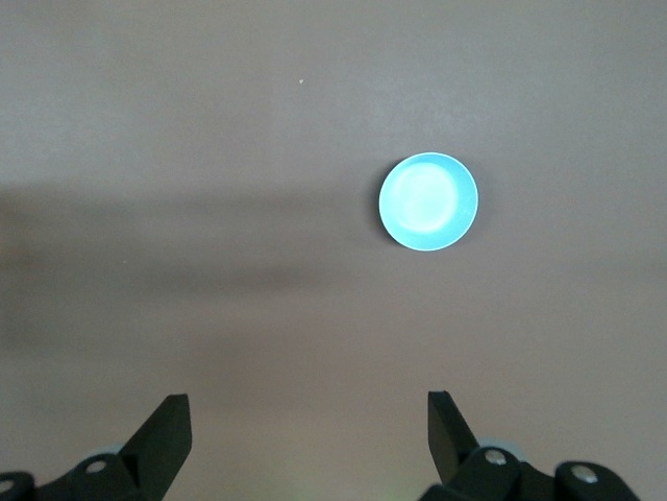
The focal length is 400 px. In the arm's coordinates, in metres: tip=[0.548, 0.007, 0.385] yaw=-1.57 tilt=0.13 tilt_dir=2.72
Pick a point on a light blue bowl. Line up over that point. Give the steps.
Light blue bowl: pixel (428, 203)
Going straight down, the gripper lands at: (339, 229)
Gap right in the image ≈ 0.117 m
Gap up in the image ≈ 0.036 m
Image right, in the arm's axes = (cos(yaw), sin(yaw)) = (cos(-1.57), sin(-1.57)) = (0.001, -1.000)
Image up, in the arm's axes = (-sin(yaw), cos(yaw)) = (1.000, 0.001)
Move = gap right × image right + gap up × image up = 0.117 × (0.001, -1.000) + 0.036 × (1.000, 0.001) = (0.036, -0.117) m
New position = tip + move = (0.548, 0.007) + (0.036, -0.117) = (0.584, -0.110) m
Distance to move = √(0.036² + (-0.117)²) = 0.122 m
Already lined up (within 0.02 m)? 0.122 ≥ 0.02, so no
